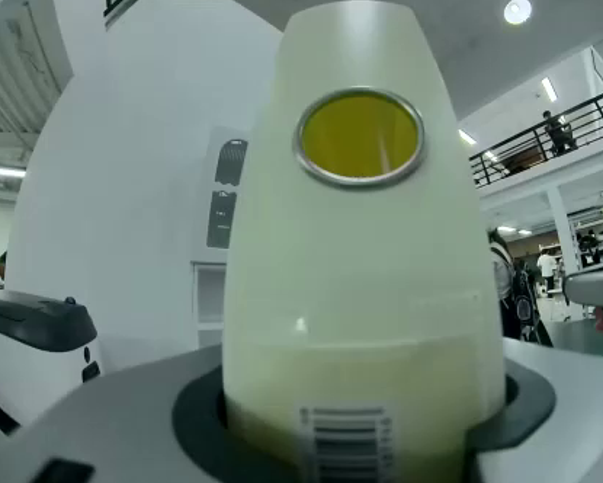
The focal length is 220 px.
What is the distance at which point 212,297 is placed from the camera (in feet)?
3.506

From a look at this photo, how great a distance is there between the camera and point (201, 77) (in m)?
1.260

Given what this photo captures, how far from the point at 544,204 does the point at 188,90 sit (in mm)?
5265

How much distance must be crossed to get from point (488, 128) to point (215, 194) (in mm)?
5677

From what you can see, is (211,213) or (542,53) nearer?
(211,213)

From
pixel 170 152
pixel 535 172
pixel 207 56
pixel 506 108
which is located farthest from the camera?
pixel 506 108

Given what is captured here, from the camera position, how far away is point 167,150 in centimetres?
106.9

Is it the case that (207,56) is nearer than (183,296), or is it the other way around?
(183,296)

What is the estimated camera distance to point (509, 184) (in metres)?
2.607

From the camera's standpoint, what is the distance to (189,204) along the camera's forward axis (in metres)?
1.036

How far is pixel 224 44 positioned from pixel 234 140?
3.783 feet

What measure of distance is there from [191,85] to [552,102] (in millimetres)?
5874

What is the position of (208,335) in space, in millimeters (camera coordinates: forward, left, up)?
(899, 395, -385)

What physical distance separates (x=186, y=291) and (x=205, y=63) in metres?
1.504

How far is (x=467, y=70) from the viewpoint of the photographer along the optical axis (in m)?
2.541

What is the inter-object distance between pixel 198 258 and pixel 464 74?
493.1cm

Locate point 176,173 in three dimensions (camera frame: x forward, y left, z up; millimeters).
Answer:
(1052, 633, 317)

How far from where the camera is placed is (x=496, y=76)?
234.3 centimetres

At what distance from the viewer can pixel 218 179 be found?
99.2 cm

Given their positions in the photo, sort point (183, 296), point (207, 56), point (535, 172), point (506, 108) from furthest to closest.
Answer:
point (506, 108) → point (535, 172) → point (207, 56) → point (183, 296)

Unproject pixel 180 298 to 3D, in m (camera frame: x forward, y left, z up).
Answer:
(0.916, 0.511, -0.241)

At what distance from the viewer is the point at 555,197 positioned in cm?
189.8
